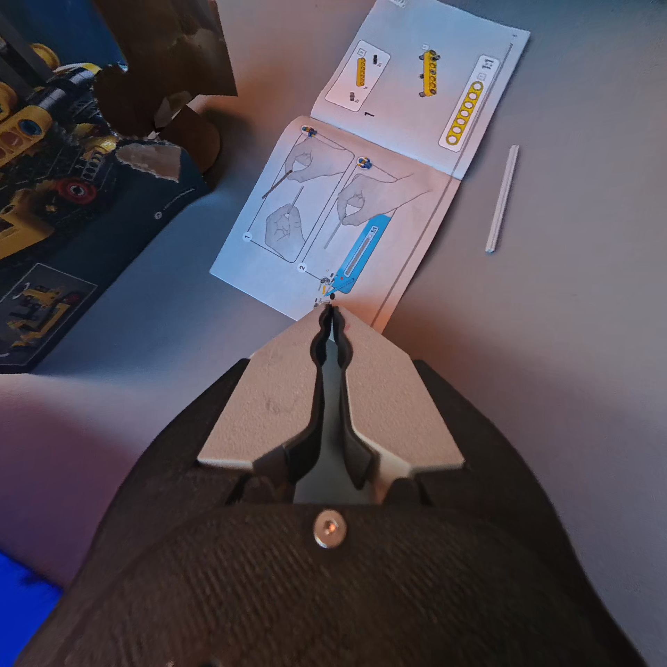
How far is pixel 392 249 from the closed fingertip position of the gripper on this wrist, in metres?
0.048

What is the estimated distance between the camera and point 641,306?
155 mm

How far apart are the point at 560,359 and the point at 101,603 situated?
19.2cm

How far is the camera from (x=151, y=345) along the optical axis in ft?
0.495

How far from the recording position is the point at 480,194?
16.7cm

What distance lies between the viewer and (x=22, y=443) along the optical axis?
142 millimetres

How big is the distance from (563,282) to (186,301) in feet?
0.694

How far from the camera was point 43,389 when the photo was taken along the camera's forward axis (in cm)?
14.6

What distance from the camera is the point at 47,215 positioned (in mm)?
109

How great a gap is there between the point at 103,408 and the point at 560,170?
293 millimetres

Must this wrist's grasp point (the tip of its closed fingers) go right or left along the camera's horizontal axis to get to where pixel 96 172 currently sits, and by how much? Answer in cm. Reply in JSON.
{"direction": "left", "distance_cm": 9.6}

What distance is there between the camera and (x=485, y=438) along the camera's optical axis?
0.070 metres

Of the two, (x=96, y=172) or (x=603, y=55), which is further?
(x=603, y=55)

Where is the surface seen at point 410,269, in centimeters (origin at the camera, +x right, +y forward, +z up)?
(4.4, 15.9, 3.6)

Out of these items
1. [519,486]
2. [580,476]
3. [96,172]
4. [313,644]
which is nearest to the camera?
[313,644]

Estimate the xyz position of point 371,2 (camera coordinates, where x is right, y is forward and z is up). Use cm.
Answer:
(2.6, 19.1, 22.6)

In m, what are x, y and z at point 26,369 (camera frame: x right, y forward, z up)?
(-0.159, 0.145, -0.019)

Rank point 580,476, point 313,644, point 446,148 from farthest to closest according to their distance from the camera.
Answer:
point 446,148
point 580,476
point 313,644

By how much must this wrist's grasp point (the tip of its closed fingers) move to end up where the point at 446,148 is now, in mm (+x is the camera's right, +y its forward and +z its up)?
(69, 18, 97)

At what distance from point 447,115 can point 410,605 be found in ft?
0.750

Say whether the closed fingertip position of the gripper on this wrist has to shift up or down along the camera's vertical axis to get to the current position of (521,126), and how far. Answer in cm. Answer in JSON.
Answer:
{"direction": "up", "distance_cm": 11.5}

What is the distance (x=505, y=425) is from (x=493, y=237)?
103 millimetres

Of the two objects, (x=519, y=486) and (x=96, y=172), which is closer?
(x=519, y=486)

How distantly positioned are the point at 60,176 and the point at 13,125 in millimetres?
20

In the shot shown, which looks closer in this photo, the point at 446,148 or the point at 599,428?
the point at 599,428

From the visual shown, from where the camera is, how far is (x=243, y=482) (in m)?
0.061

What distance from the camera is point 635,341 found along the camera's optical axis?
0.152 metres
